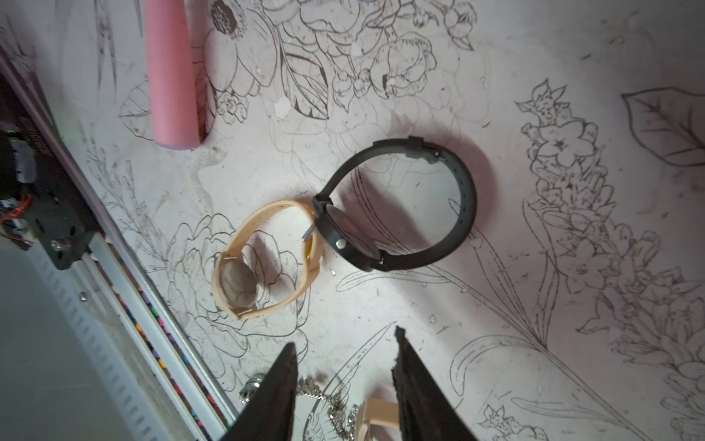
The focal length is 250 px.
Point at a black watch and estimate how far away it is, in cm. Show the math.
Location: (343, 235)
Endpoints: (337, 252), (460, 160)
Size in pixels = sqrt((460 - 337)^2 + (252 - 160)^2) = 154 px
Real size ≈ 6.8 cm
Depth = focal length * real size / size in pixels = 250 * 6.8 / 154 = 11.0 cm
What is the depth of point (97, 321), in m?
0.24
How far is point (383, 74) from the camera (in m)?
0.13
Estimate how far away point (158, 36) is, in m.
0.14
